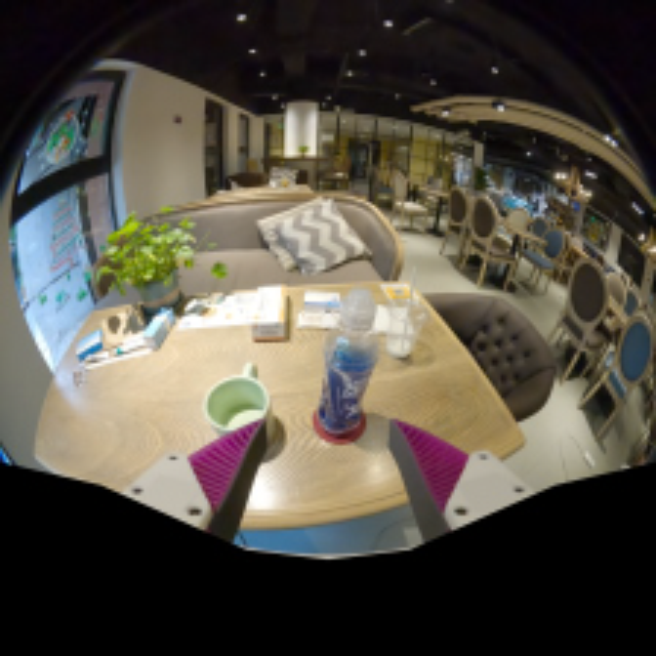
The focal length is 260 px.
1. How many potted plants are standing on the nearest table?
One
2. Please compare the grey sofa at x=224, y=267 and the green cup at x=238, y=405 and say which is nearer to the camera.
The green cup.
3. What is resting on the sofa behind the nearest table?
A zigzag-patterned cushion
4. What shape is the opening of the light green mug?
Round
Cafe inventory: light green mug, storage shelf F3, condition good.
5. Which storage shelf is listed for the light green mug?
The light green mug is listed on storage shelf F3.
